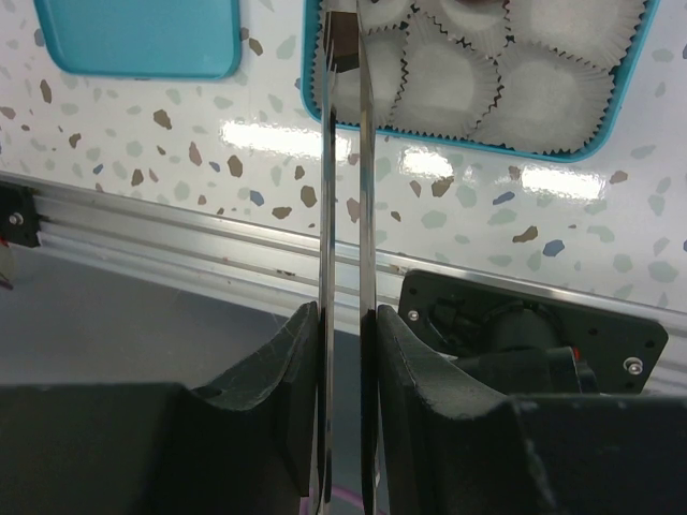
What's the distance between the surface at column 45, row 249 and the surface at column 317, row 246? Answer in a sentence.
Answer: I'd say 34 cm.
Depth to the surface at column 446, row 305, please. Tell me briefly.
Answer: Maybe 35 cm.
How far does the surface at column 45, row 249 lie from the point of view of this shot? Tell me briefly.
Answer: 48 cm or so.
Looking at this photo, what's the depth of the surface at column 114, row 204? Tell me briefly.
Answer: Around 42 cm.
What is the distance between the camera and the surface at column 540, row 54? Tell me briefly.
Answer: About 26 cm.
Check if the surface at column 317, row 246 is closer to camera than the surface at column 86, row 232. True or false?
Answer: true
